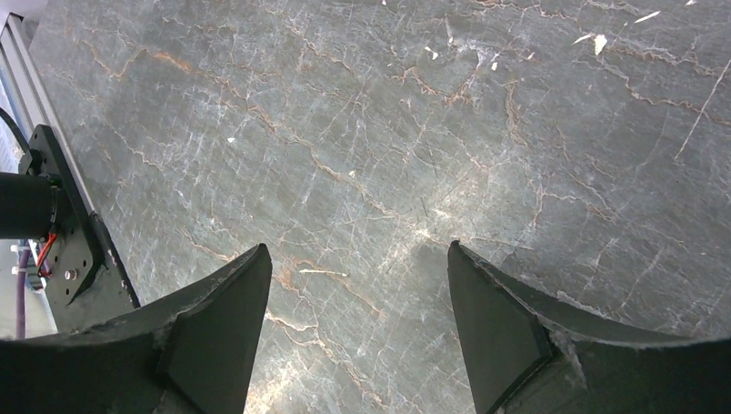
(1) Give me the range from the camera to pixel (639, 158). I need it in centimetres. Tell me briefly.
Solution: About 15.3 cm.
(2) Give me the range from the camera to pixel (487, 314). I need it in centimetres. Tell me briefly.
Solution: About 10.2 cm.
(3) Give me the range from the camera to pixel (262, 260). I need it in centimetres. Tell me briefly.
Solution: About 13.4 cm.
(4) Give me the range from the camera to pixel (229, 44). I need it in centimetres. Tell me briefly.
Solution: About 28.2 cm.
